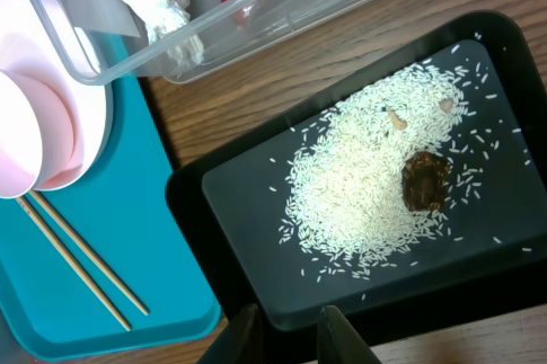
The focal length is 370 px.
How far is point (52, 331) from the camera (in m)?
0.44
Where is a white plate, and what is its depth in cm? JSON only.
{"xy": [1, 40], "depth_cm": 35.1}
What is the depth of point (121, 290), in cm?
38.3
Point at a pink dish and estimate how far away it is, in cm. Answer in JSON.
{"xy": [3, 114], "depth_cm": 36.7}
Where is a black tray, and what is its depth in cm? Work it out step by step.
Location: (475, 281)
Edges: (332, 86), (430, 329)
Apparent size = sqrt((430 - 332)**2 + (329 - 86)**2) = 262 px
Actual size ~ 19.3 cm
Depth = focal length * actual size / apparent size = 370 * 19.3 / 262 = 27.3 cm
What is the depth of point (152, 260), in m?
0.37
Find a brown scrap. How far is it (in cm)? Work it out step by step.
Location: (424, 171)
Edges: (425, 152), (425, 210)
Apparent size = 210 - 152 = 58 px
Actual size ~ 4.3 cm
Depth = focal length * actual size / apparent size = 370 * 4.3 / 58 = 27.4 cm
